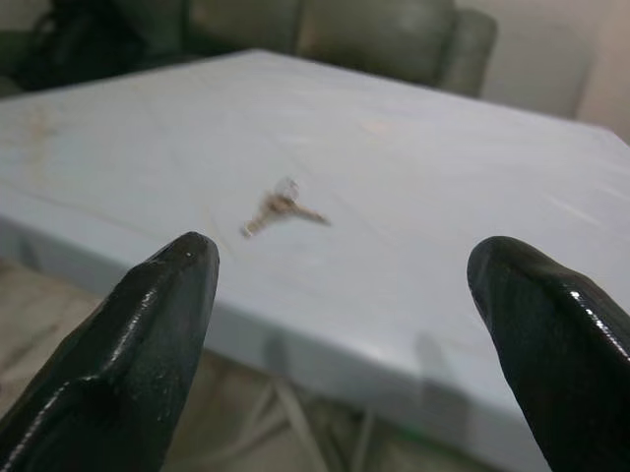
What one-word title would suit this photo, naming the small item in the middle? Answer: Keys
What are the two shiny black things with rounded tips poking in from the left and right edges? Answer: The gripper's fingers
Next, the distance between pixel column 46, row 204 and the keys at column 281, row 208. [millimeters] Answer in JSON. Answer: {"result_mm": 168}
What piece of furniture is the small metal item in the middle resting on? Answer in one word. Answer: Table
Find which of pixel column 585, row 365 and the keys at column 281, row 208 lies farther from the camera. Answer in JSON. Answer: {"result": "keys at column 281, row 208"}
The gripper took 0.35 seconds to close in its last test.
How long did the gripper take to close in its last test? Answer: 0.35 seconds
